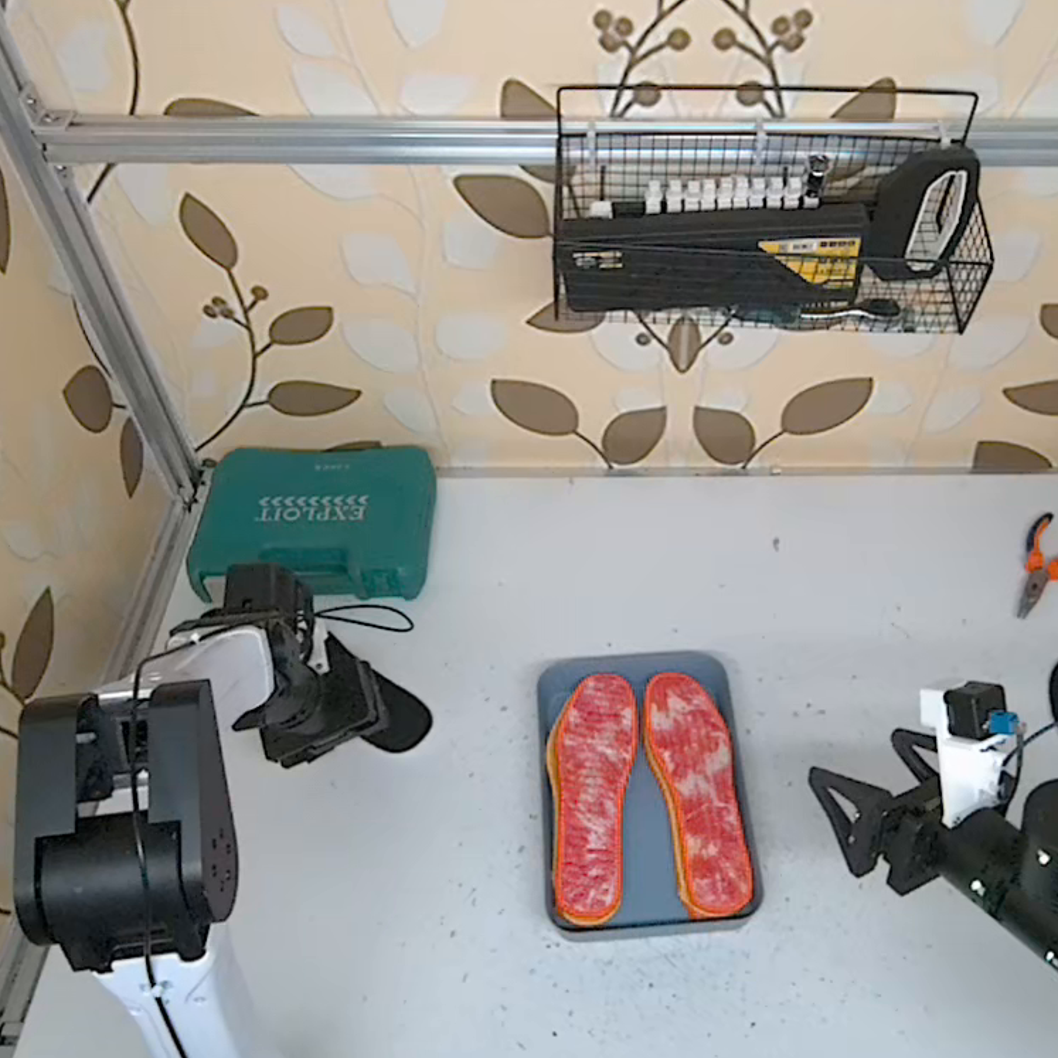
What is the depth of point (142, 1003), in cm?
55.5
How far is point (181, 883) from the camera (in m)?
0.516
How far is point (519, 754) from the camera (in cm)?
99.6
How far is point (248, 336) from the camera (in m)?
1.121
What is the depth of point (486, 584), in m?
1.121
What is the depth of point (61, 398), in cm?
103.4
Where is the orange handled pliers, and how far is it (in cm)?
(1040, 567), 113.1 cm
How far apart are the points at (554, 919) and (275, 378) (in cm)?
67.0
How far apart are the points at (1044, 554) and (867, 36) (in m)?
0.569
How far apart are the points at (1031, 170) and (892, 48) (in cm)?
19.0
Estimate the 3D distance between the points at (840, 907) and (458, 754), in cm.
37.9
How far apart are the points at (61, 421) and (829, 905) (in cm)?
86.9
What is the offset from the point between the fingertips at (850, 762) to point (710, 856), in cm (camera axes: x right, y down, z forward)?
-9.4, 10.3, 12.4
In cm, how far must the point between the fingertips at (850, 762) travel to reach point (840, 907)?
18.8
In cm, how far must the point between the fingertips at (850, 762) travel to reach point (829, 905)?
19.2
